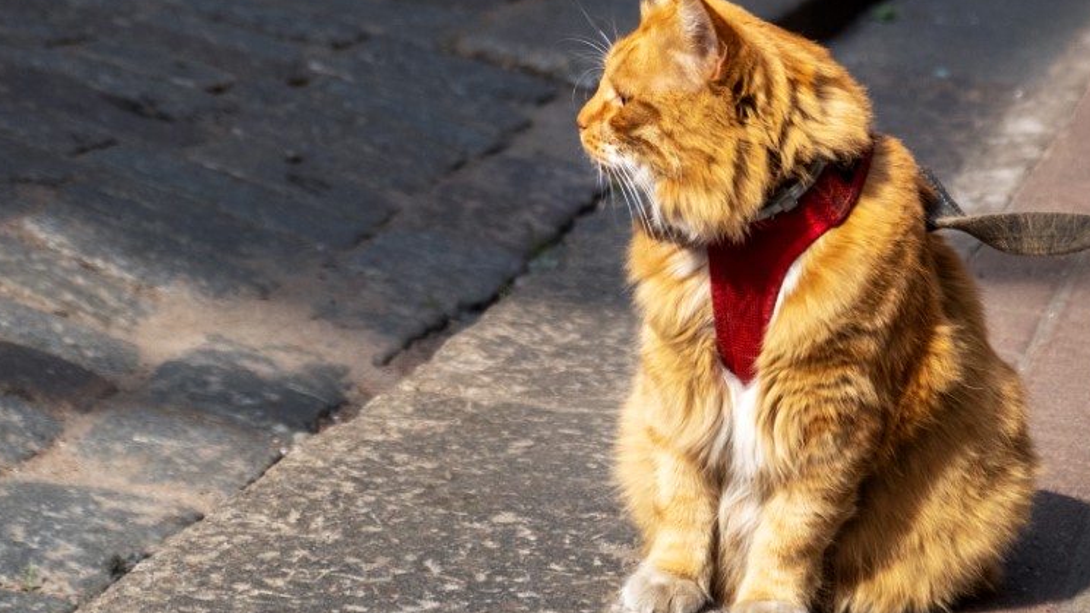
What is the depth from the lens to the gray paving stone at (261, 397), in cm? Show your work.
Edge pixels: (162, 363), (338, 409)
True size across the view ≈ 35.9 cm
Apparent size = sqrt((338 - 162)^2 + (409 - 363)^2) = 182 px
Focal length ≈ 1760 px
Depth = focal length * true size / apparent size = 1760 * 35.9 / 182 = 347.2 cm
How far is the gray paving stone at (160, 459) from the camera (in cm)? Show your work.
Edge pixels: (72, 437), (264, 471)
True size across the view ≈ 35.6 cm
Apparent size = sqrt((264 - 72)^2 + (471 - 437)^2) = 195 px
Depth = focal length * true size / apparent size = 1760 * 35.6 / 195 = 321.3 cm
